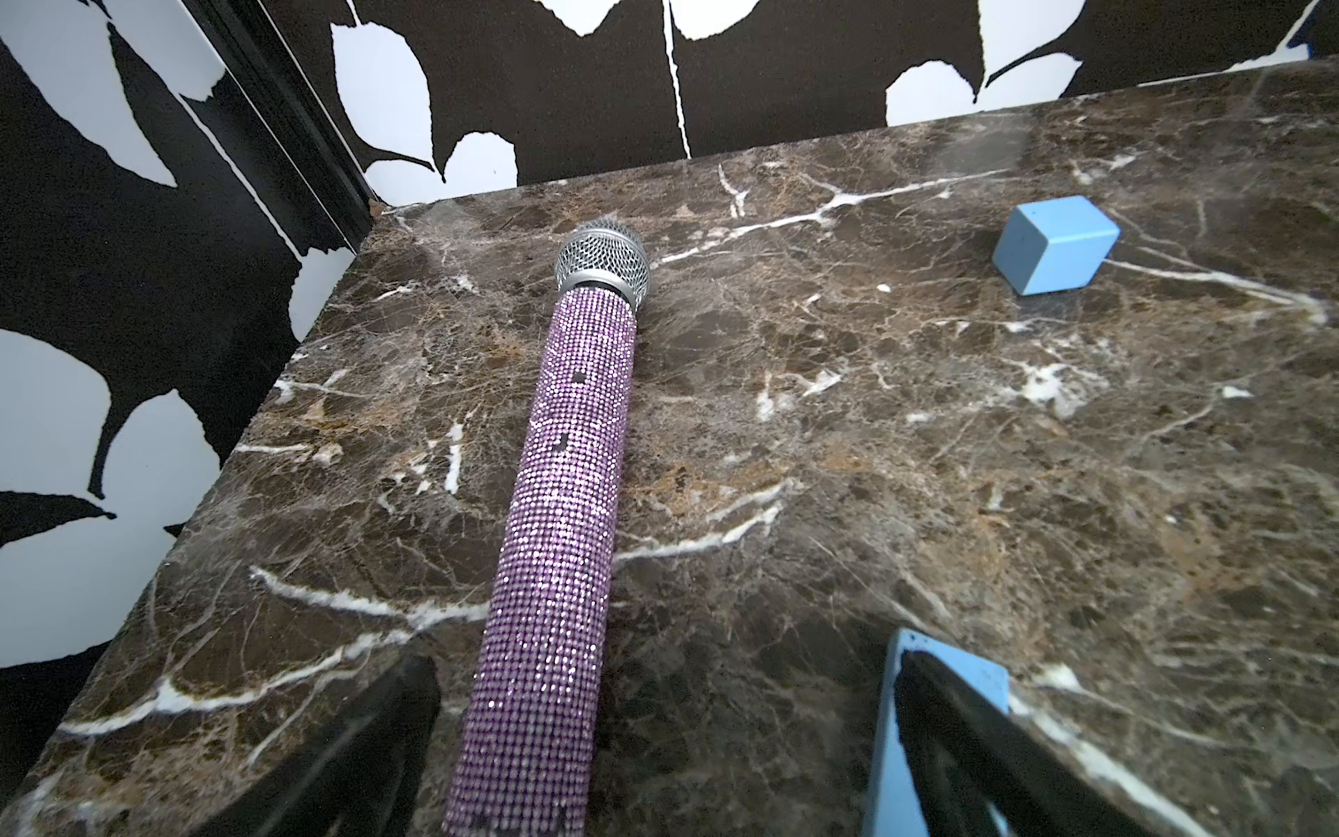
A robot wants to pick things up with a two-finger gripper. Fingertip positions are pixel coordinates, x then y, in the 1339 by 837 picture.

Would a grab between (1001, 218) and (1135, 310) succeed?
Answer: Yes

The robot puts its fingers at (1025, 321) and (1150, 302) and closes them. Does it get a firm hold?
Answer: No

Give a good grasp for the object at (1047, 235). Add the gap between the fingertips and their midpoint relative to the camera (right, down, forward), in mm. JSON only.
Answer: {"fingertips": [[963, 266], [1138, 273]], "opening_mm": 72, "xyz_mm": [190, -62, 228]}

